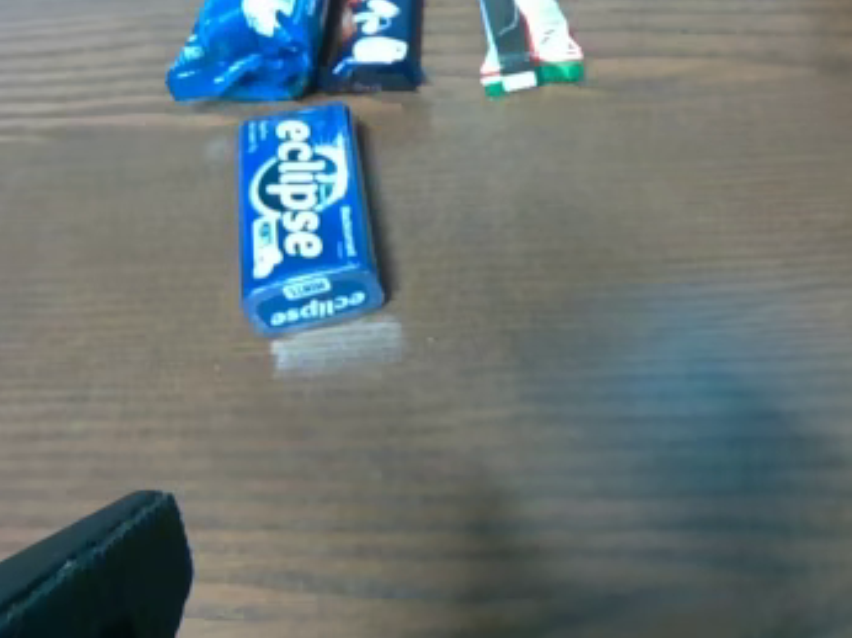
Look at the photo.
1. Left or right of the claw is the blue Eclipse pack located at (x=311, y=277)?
left
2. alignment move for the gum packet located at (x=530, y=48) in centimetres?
1 left, 1 up
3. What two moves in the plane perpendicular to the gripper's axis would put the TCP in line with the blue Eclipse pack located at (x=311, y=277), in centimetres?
7 left, 4 down
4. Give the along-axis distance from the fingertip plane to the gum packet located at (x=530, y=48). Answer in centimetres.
24
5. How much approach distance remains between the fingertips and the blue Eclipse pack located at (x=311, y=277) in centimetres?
14
